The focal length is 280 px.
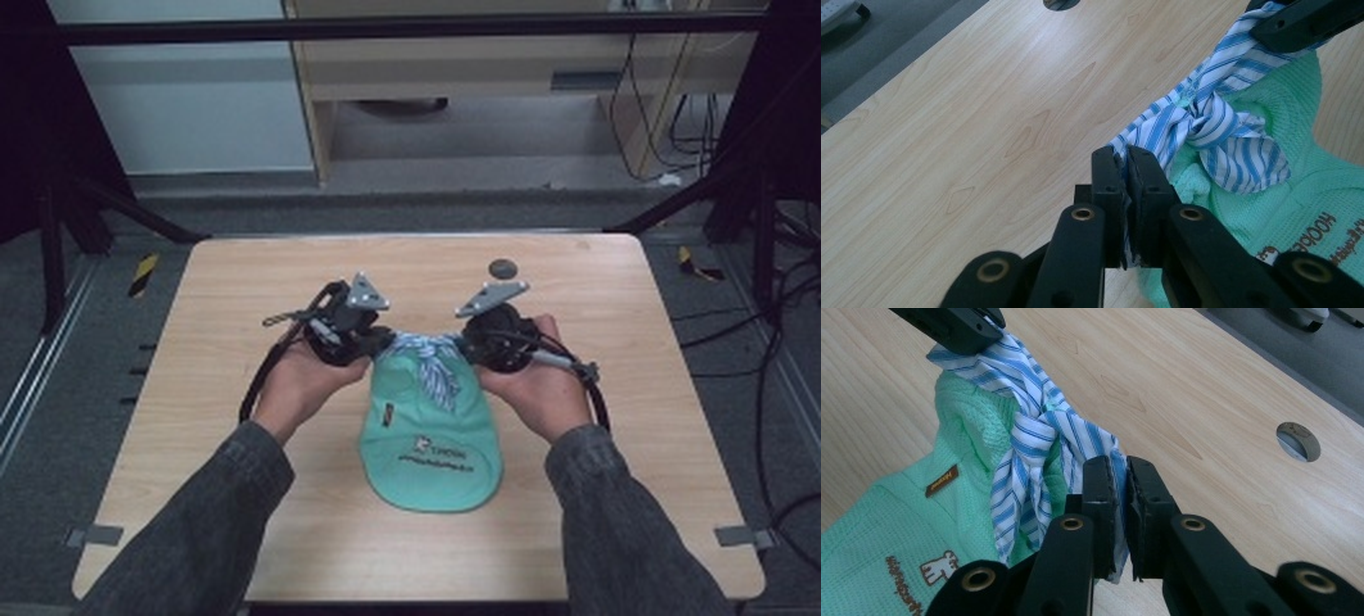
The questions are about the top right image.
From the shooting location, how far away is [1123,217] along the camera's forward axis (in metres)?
0.08

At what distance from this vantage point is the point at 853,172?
10.65 inches

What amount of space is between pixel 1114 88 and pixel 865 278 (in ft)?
0.88

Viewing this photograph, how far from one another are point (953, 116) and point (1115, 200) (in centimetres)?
26.2

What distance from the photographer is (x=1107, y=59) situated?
0.29 metres

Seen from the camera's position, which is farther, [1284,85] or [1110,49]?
[1110,49]

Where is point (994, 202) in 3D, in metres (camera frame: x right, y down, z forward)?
(-0.083, 0.041, 0.238)

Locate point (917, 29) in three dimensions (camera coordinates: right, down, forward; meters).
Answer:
(-0.765, -0.543, 1.210)

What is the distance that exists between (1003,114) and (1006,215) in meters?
0.10

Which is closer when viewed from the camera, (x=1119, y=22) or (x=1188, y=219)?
(x=1188, y=219)

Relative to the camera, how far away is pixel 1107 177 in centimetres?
8.2

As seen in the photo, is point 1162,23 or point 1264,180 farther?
point 1162,23

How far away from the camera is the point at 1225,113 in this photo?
102 millimetres

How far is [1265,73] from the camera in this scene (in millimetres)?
131

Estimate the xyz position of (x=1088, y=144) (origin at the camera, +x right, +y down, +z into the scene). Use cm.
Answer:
(-0.4, -0.9, 25.1)

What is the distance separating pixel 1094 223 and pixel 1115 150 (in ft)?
0.12

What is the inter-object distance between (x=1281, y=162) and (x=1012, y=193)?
19.4 cm

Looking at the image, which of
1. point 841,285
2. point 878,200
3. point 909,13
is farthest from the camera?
point 909,13

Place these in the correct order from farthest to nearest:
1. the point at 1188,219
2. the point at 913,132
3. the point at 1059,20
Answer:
the point at 1059,20, the point at 913,132, the point at 1188,219

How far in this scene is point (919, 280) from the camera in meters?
0.22

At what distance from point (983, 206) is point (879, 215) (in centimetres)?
9.8

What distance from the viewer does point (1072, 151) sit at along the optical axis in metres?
0.25

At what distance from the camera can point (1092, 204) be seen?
0.243 ft
